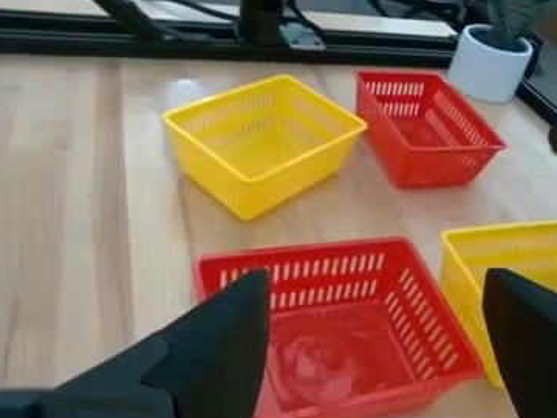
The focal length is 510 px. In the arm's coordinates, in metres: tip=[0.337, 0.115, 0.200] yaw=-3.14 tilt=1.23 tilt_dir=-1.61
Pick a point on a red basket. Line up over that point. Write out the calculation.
Red basket: pixel (334, 327)
Spot straight below the gripper: below the image
Gap right in the image ≈ 0.018 m
Gap up in the image ≈ 0.141 m
Image right, in the arm's axes = (cos(yaw), sin(yaw)) = (cos(-3.14), sin(-3.14)) = (-1.000, -0.002)
Image up, in the arm's axes = (-sin(yaw), cos(yaw)) = (0.002, -1.000)
Move = gap right × image right + gap up × image up = 0.018 × (-1.000, -0.002) + 0.141 × (0.002, -1.000) = (-0.018, -0.141) m
Target = tip + move = (0.337, 0.115) + (-0.018, -0.141) = (0.319, -0.026) m
Distance to move = √((-0.018)² + (-0.141)²) = 0.142 m
Lined up already (within 0.02 m)? 0.142 ≥ 0.02, so no
